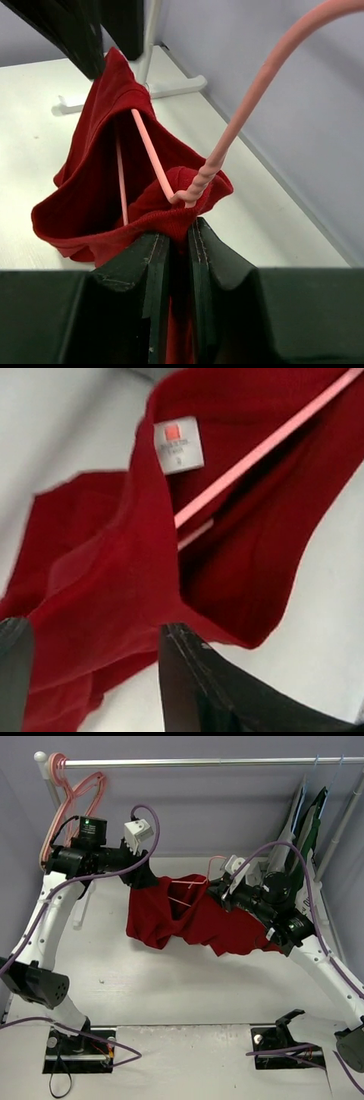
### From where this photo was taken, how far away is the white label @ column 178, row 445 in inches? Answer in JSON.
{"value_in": 8.9}

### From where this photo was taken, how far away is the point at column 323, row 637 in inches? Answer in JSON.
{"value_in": 21.6}

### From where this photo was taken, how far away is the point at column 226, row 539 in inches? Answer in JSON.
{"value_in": 9.9}

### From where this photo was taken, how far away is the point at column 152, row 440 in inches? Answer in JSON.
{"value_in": 7.9}

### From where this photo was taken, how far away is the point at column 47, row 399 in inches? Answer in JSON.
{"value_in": 21.4}

